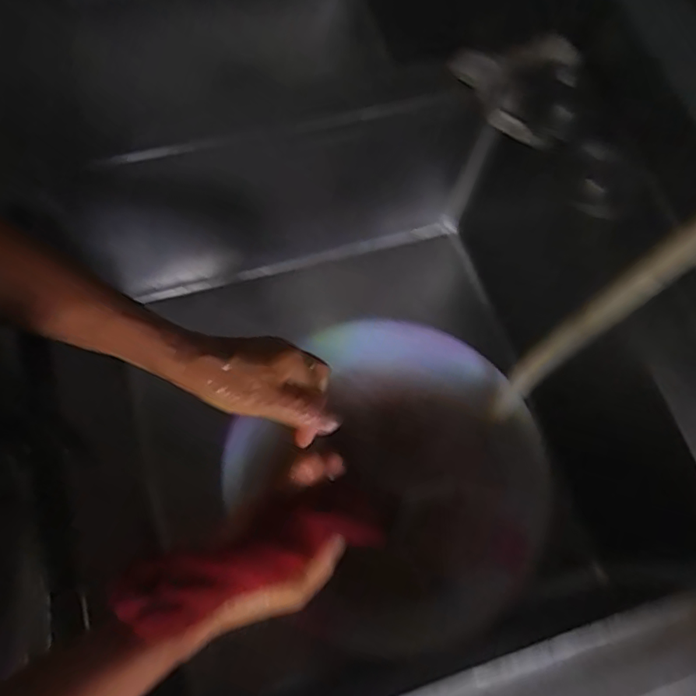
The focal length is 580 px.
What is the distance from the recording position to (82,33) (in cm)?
82.4

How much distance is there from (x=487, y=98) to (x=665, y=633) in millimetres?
504

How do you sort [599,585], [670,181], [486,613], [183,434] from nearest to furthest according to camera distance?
[670,181] < [486,613] < [599,585] < [183,434]

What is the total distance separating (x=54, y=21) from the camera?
79.8 centimetres

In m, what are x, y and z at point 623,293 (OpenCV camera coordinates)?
(0.221, -0.044, 0.460)

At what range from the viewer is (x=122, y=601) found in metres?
0.350

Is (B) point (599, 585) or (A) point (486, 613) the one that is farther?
(B) point (599, 585)

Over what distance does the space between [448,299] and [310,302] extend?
0.194m

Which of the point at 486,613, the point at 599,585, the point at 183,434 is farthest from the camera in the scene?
the point at 183,434

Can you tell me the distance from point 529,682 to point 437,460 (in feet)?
0.887

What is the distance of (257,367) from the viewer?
397mm

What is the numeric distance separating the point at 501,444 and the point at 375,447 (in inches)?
5.70

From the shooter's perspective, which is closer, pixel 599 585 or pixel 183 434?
pixel 599 585

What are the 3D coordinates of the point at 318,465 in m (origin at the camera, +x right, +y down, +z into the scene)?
(-0.023, 0.095, 0.462)

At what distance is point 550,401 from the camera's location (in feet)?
2.106

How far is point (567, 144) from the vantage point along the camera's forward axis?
58.0 cm

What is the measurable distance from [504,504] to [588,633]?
200mm

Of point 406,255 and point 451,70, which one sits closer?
point 451,70

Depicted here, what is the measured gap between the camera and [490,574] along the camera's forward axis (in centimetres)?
60.5

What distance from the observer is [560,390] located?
626 mm

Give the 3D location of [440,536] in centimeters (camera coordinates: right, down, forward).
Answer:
(10.2, 20.8, 63.4)

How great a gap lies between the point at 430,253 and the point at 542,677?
20.71 inches

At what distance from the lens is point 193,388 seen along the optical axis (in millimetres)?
396
